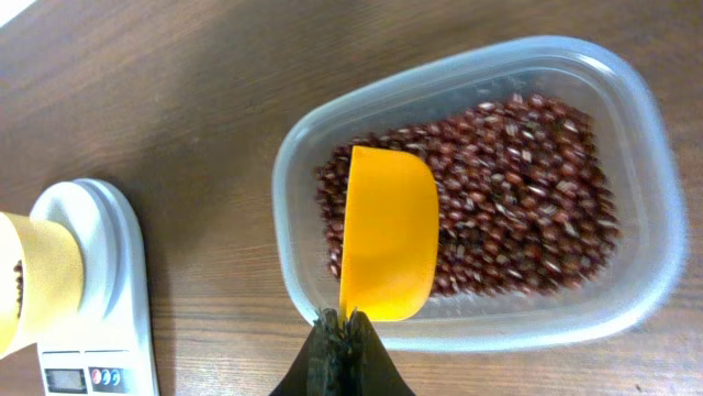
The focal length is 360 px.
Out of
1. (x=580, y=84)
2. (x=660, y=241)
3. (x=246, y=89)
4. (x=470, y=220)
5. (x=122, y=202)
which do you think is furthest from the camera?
(x=122, y=202)

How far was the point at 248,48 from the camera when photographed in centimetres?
29.8

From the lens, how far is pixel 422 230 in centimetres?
11.4

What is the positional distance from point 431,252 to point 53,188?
0.381 meters

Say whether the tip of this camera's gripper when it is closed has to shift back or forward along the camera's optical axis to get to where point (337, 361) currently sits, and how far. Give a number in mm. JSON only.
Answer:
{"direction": "back", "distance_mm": 21}

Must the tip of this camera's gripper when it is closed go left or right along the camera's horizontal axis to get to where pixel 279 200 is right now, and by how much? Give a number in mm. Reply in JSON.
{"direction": "left", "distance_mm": 35}

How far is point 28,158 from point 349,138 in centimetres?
46.8

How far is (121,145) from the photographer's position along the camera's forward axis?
361mm

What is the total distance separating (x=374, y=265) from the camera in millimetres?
106

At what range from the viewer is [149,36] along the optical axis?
35.4 centimetres

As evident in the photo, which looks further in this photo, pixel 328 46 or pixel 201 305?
pixel 201 305

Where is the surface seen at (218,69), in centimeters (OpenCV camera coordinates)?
(-11.4, -11.2, 31.1)

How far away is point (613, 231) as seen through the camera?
146 mm

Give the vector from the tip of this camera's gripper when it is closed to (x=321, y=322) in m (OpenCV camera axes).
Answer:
(-0.006, -0.006, -0.013)

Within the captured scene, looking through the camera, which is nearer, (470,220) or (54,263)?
(470,220)

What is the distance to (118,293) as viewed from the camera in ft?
1.005

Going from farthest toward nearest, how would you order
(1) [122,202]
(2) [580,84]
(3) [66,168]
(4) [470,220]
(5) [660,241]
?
1. (3) [66,168]
2. (1) [122,202]
3. (4) [470,220]
4. (2) [580,84]
5. (5) [660,241]

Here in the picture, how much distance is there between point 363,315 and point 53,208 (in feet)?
1.215

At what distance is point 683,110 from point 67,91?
1.811 feet

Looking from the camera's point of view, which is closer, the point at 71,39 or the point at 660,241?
the point at 660,241

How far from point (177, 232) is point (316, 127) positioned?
0.208m

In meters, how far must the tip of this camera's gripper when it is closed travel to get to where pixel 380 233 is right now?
0.029

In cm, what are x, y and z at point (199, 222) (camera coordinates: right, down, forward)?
(-12.9, 2.2, 30.8)

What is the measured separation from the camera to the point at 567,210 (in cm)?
15.6

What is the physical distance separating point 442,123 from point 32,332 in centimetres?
33.7

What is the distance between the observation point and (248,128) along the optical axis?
0.959ft

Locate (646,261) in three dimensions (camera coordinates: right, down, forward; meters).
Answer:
(0.103, 0.022, 0.122)
